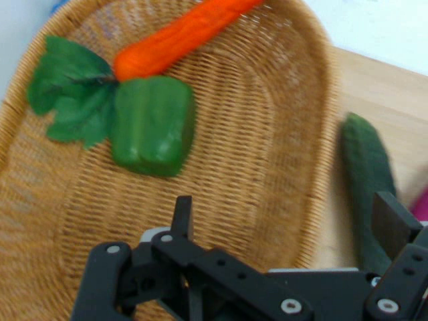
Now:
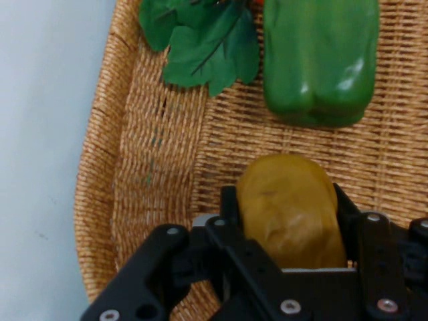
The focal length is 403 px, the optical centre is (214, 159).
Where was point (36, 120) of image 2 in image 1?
out of view
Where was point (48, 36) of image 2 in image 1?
out of view
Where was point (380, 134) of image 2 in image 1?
[197, 183]
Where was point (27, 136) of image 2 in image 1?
out of view
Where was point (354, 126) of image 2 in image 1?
[180, 176]
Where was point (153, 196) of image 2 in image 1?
[25, 220]
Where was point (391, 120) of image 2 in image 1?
[205, 174]
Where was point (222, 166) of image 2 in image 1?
[85, 201]
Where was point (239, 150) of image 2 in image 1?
[99, 190]
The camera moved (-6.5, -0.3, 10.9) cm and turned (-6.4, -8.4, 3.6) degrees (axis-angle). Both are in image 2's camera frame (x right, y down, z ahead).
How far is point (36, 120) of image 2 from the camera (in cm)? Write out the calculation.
Same point in image 1: out of view, so can't triangulate
Depth by eye ≈ 32.3 cm
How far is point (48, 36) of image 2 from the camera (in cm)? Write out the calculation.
Same point in image 1: out of view, so can't triangulate
Depth by eye ≈ 33.8 cm
